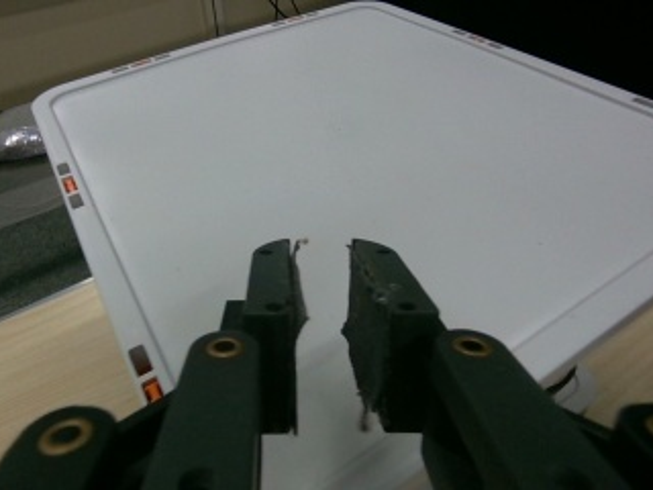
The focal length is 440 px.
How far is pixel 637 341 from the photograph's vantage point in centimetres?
33.0

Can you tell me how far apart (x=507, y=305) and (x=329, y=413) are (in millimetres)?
71

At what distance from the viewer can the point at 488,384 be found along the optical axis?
6.5 cm

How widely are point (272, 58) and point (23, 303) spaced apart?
1.22m

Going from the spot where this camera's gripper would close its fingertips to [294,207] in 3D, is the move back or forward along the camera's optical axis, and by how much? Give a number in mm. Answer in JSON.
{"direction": "forward", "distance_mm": 58}

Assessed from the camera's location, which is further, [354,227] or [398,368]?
[354,227]

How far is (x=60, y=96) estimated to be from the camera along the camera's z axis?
0.759 feet

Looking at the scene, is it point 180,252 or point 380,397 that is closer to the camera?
point 380,397

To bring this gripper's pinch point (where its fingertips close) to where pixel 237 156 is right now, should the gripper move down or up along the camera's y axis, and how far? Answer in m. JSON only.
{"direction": "up", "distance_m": 0.047}

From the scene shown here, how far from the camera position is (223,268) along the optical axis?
0.15m

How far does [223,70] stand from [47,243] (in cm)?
131.9

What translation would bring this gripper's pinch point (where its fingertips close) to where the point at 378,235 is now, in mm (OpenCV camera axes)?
(19, -11, 48)

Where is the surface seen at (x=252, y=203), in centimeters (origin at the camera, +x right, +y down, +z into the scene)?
(-3.0, -1.7, 17.3)

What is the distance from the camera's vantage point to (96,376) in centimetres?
29.8

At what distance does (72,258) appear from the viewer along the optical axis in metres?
1.25

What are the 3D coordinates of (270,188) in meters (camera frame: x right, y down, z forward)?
(-0.023, -0.023, 0.180)

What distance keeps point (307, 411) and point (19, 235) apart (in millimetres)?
1570

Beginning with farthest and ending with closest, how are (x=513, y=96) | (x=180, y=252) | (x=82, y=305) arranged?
(x=82, y=305)
(x=513, y=96)
(x=180, y=252)

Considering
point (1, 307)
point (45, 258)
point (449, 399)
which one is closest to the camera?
point (449, 399)

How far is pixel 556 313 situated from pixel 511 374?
80 mm

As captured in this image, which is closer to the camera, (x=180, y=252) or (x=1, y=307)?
(x=180, y=252)

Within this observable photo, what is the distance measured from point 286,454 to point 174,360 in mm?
48

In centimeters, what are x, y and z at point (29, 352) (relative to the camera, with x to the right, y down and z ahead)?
(-22.2, 8.0, 31.0)

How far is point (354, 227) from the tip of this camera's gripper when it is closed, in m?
0.05

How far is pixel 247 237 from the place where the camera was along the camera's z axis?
159mm

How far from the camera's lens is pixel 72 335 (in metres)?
0.32

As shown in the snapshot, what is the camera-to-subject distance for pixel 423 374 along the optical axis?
0.08 m
